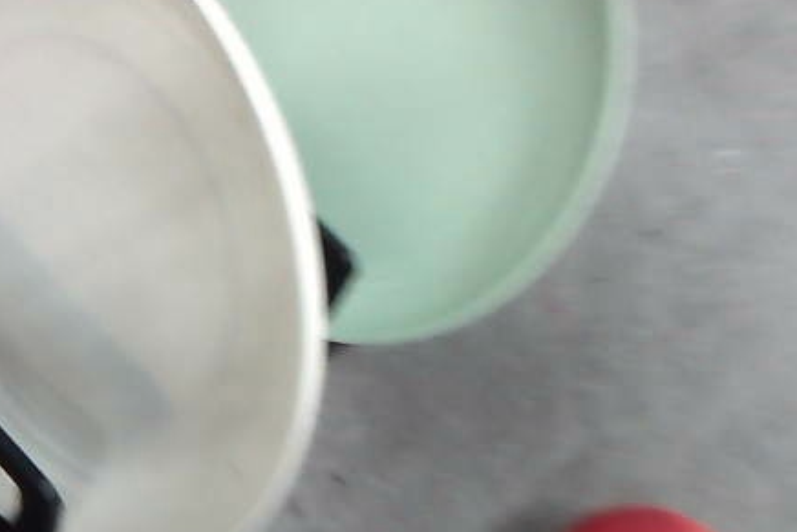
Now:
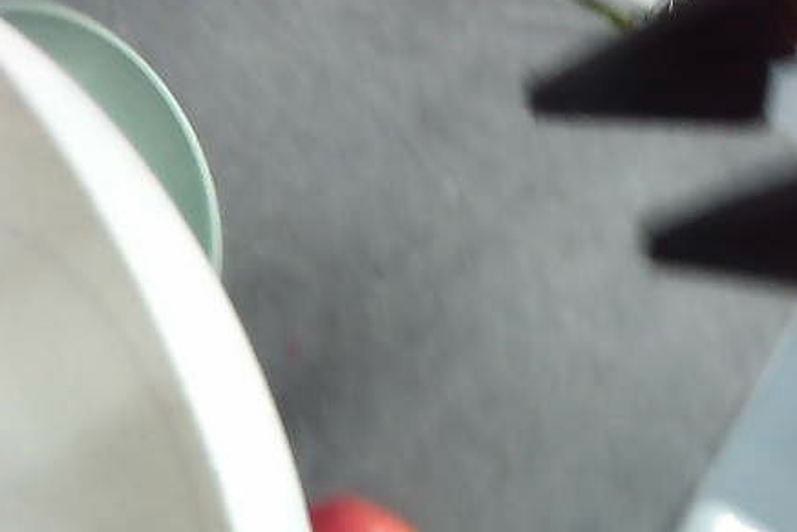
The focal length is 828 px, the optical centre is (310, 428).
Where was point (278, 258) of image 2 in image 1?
hidden
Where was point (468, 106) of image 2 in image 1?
[754, 74]
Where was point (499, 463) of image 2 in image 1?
[785, 492]
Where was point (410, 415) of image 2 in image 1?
[687, 415]
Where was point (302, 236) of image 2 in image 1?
hidden
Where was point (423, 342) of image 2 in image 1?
[702, 332]
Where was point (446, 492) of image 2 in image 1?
[725, 516]
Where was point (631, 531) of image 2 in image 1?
out of view
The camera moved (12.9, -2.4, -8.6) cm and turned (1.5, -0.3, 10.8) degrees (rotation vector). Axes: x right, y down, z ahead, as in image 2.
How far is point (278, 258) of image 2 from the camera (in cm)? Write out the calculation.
Same point in image 1: hidden, so can't triangulate
Estimated depth: about 55.0 cm
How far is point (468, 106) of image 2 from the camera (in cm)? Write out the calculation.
Same point in image 1: (754, 74)
Lens distortion: small
Without the rotation = (754, 74) rotated by (-1.5, 0.3, -10.8) degrees = (683, 22)
Parallax in x = 683 - 468 = 215 px
Pixels from centre = 683 - 310 = 373 px
Depth = (focal length * move right - pixels from centre * move ahead) / parallax = (828 * 12.9 - 373 * (-8.6)) / 215 = (10681.2 - (-3207.8)) / 215 = 13889 / 215 = 64.6 cm
